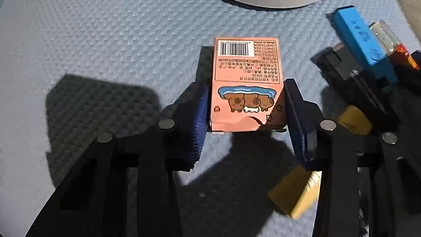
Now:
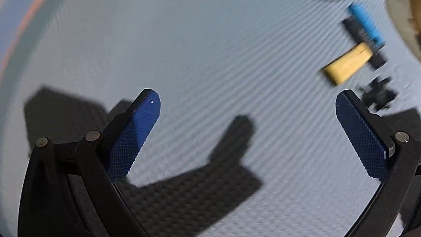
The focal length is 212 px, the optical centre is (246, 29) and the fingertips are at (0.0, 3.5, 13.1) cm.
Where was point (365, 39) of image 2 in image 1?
[363, 86]
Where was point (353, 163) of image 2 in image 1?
out of view
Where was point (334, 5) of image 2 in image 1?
[305, 16]
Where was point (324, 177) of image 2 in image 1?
out of view
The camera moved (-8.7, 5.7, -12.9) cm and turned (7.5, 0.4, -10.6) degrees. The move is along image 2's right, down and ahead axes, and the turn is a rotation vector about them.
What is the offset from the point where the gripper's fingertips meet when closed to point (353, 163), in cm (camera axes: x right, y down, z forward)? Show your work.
Match in image 1: out of view, so can't triangulate
Depth by eye ~ 14.8 cm
Right of the camera ~ 9.9 cm
Down from the camera ~ 12.3 cm
Offset = (right, down, depth) - fingertips = (9.9, 12.3, 14.8) - (0.0, 3.5, 13.1) = (9.9, 8.8, 1.7) cm
Between the fingers? no
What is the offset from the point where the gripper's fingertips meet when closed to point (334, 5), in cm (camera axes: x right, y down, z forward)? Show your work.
Match in image 1: (305, 16)
Lens distortion: small
Corrected for the turn = (305, 16) rotated by (-7.5, -0.4, 10.6) degrees = (302, 55)
Shift in y = 55 - 5 = 50 px
Pixels from centre = 55 - 29 = 26 px
Depth = (focal length * move down - pixels from centre * move ahead) / shift = (212 * 5.7 - 26 * (-12.9)) / 50 = (1208.4 - (-335.4)) / 50 = 1543.8 / 50 = 30.9 cm
Right of the camera ~ 13.8 cm
Down from the camera ~ -3.8 cm
Offset = (right, down, depth) - fingertips = (13.8, -3.8, 30.9) - (0.0, 3.5, 13.1) = (13.8, -7.3, 17.8) cm
Between the fingers? no
